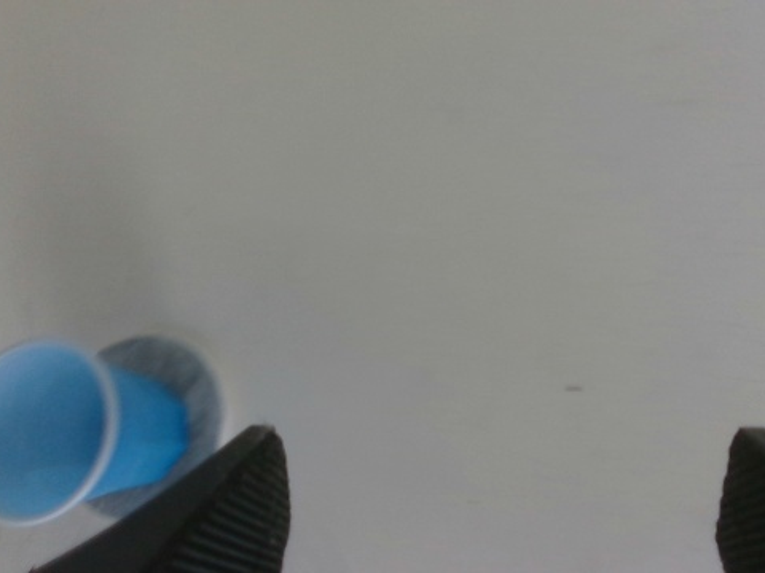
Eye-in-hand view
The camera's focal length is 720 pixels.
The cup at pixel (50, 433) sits eleven inches from the gripper's fingertips.
